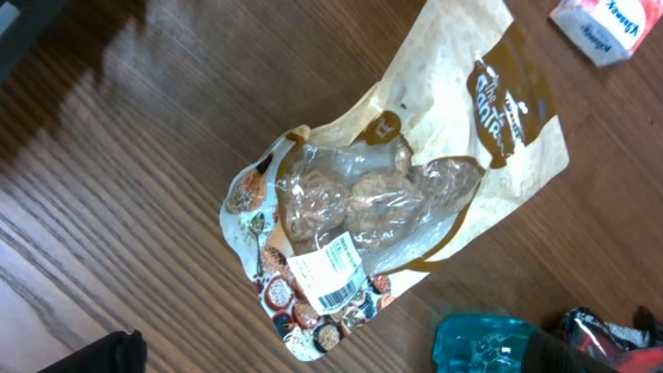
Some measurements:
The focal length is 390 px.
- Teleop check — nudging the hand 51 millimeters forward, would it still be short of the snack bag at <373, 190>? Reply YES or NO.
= YES
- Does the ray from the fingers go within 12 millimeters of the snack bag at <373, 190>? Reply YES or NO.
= NO
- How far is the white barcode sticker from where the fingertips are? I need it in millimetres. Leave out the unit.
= 124
